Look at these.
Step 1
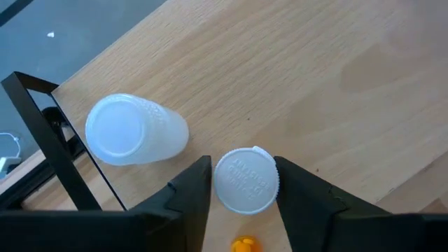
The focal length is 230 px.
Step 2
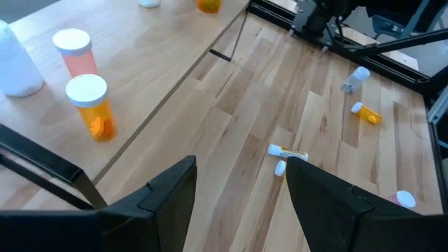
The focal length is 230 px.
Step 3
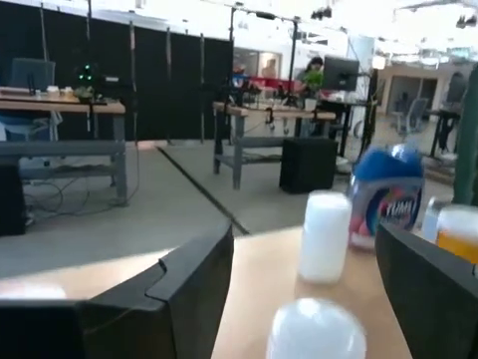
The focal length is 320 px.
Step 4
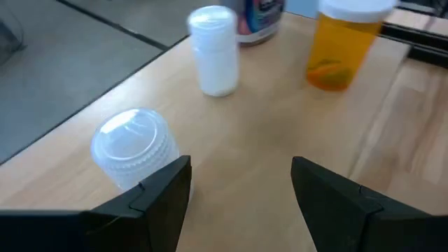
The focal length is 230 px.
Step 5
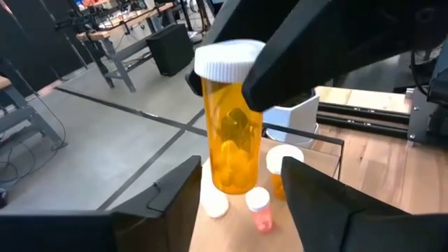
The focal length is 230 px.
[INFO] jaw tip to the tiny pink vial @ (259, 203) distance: 15 centimetres
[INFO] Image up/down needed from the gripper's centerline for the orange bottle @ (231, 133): Up
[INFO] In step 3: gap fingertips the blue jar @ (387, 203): 18 centimetres
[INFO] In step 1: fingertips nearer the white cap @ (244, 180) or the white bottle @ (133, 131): The white cap
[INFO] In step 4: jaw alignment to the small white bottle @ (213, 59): Left: 2 centimetres, then up: 5 centimetres
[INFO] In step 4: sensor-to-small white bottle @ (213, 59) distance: 17 centimetres
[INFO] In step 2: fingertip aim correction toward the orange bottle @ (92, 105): Left: 10 centimetres, then up: 2 centimetres
